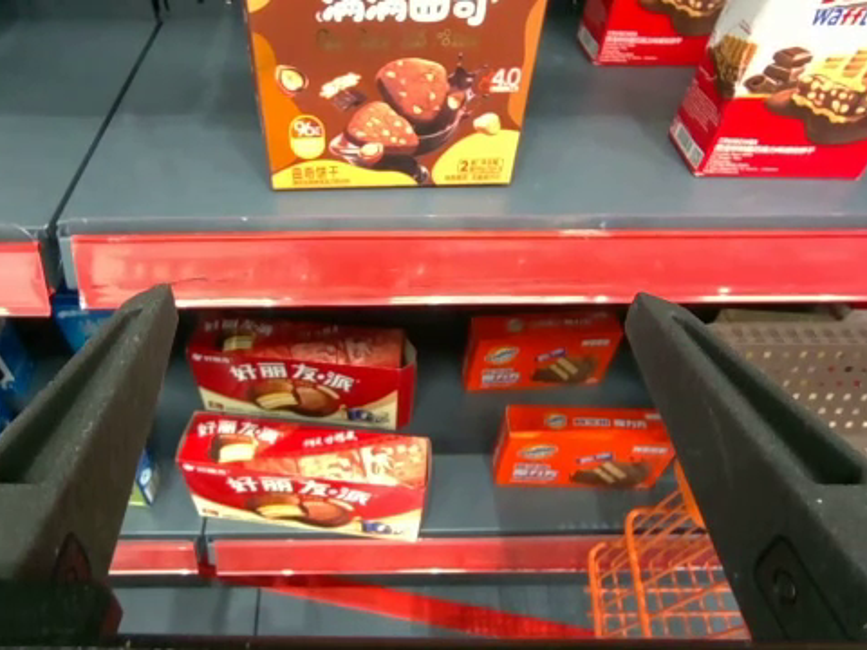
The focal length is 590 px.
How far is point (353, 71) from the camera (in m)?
0.268
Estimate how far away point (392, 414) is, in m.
0.638
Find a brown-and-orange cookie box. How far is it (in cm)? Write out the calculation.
Pixel: (394, 91)
Edges: (259, 94), (526, 94)
Apparent size = 526 - 259 = 267 px
Physical size ~ 12.8 cm
Distance from the camera = focal length * physical size / apparent size = 590 * 12.8 / 267 = 28.3 cm
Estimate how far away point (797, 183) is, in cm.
32.3
